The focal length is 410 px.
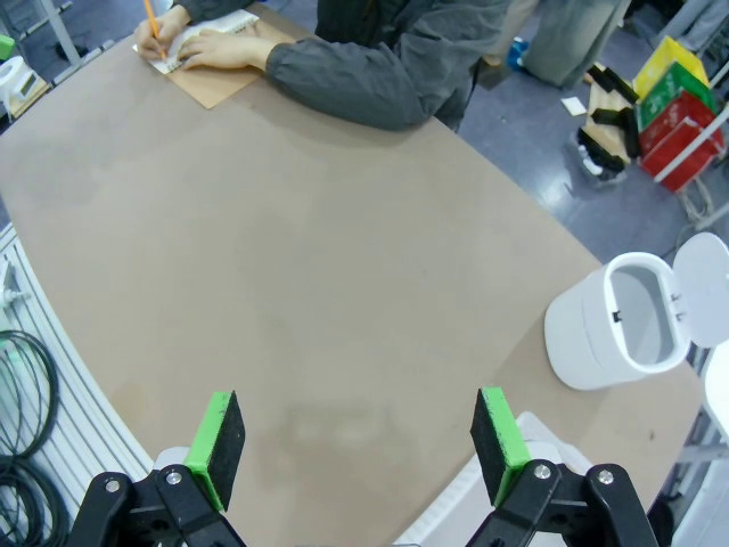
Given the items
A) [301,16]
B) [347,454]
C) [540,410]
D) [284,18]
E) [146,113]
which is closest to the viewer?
[347,454]

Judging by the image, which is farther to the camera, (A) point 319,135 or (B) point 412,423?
(A) point 319,135

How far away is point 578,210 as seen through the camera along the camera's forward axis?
1.628 m

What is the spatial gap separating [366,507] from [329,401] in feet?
0.410

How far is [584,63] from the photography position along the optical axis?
5.493 ft

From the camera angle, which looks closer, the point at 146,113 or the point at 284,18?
the point at 146,113

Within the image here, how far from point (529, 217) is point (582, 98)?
188.8 cm

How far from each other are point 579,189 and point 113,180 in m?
1.784

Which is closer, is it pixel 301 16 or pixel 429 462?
pixel 429 462

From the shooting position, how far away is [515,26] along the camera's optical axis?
4.727ft

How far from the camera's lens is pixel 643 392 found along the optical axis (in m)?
0.472

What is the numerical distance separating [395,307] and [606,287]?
238mm

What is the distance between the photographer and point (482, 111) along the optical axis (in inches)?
69.37

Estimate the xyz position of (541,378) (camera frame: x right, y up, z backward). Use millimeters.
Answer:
(217, -117, -468)

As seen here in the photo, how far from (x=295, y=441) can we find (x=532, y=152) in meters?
1.711

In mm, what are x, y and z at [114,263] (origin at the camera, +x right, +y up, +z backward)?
(-323, 25, -467)

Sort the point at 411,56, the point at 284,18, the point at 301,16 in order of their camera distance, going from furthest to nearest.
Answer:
the point at 301,16, the point at 284,18, the point at 411,56

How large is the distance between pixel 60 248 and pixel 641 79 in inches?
109.26

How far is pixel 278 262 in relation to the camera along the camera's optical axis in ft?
1.600

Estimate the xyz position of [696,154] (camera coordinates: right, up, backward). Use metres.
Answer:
(1.608, 0.624, -1.474)

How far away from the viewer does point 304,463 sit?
41.4 cm

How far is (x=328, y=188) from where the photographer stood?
52.8 cm

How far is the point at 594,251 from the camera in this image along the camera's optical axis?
1.574 m
